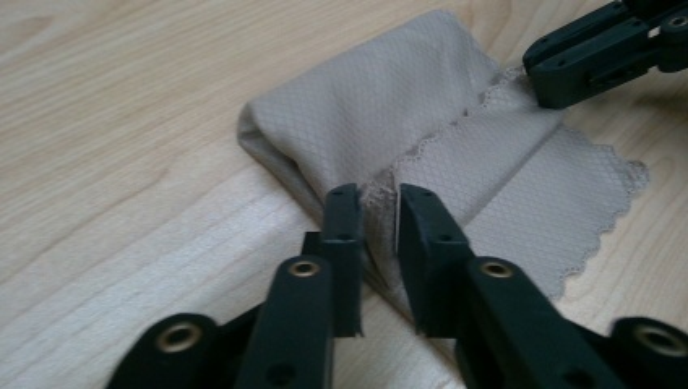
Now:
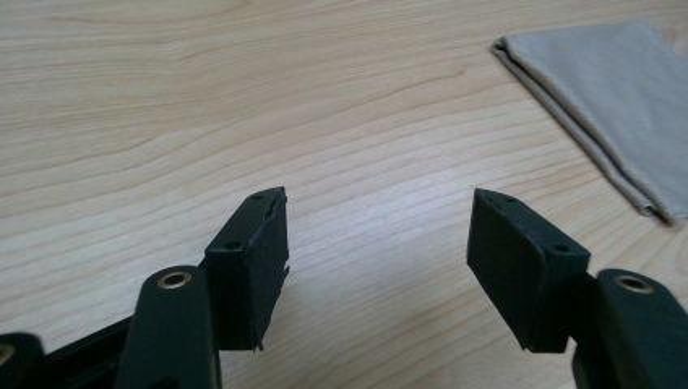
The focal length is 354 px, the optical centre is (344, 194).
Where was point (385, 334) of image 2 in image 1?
out of view
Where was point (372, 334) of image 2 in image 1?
out of view
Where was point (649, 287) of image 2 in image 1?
on the gripper
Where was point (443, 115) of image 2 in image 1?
[121, 281]
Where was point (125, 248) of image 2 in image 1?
out of view
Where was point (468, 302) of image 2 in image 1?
out of view
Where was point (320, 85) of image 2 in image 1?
out of view
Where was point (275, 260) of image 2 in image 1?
on the gripper
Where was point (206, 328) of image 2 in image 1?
on the gripper
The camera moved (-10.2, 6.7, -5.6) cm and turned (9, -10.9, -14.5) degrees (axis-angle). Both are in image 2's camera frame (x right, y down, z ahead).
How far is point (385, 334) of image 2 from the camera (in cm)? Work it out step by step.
Match in image 1: out of view, so can't triangulate
Depth ~ 11.0 cm
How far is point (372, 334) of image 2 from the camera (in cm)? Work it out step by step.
Match in image 1: out of view, so can't triangulate
Depth ~ 10.9 cm
